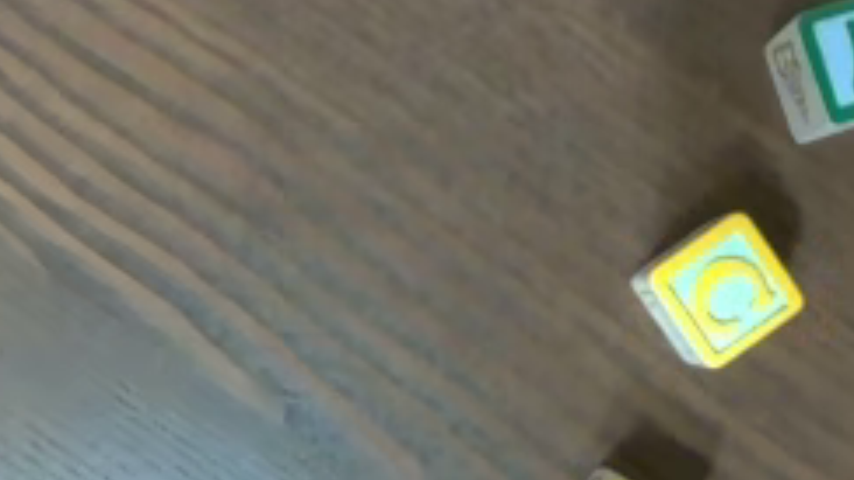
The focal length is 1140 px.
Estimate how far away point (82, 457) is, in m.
0.303
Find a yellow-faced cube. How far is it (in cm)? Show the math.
Location: (722, 292)
Edge pixels: (666, 329), (775, 253)
Span in pixels = sqrt((775 - 666)^2 + (329 - 253)^2) = 133 px
Actual span ≈ 3.3 cm
Depth = focal length * actual span / span in pixels = 1140 * 3.3 / 133 = 28.3 cm
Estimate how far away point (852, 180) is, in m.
0.316
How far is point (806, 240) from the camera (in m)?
0.315
